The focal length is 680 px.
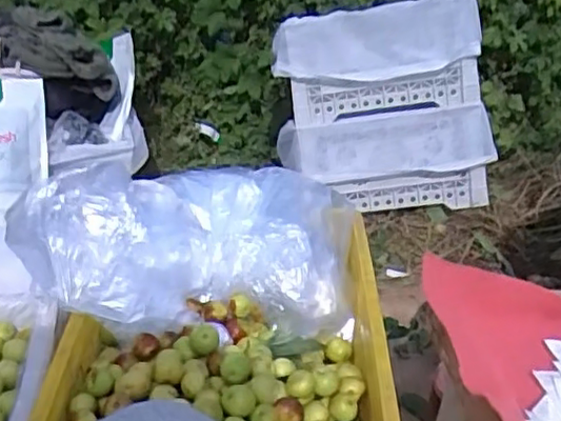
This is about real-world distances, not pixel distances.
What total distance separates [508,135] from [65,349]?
1.639 meters

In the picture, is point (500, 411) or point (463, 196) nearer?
point (500, 411)

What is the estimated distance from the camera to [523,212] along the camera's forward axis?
5.181 ft

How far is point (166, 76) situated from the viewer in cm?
198.0

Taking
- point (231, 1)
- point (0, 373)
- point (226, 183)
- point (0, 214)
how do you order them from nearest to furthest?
point (0, 373) < point (226, 183) < point (0, 214) < point (231, 1)

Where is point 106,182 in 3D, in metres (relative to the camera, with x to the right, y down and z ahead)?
(-0.228, -0.036, 0.870)

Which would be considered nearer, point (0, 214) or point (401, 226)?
point (0, 214)

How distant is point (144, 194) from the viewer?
3.044ft

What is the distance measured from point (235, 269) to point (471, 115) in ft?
2.878

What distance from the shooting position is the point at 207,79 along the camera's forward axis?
6.493ft

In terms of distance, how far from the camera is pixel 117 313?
792 millimetres

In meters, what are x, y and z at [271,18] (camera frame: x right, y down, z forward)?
(-0.029, -0.556, 1.960)

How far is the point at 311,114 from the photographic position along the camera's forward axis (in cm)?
157.3

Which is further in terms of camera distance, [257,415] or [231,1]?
[231,1]

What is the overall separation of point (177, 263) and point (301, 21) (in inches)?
32.77

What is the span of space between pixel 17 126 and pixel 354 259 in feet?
2.563

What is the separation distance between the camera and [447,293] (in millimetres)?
655

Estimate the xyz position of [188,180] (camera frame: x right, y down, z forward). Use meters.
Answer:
(-0.139, -0.045, 1.015)

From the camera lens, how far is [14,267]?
1.067 m

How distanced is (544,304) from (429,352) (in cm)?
53.1

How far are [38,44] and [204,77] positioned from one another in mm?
642

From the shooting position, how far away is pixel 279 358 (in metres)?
0.827

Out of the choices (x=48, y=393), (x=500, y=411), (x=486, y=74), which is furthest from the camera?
(x=486, y=74)
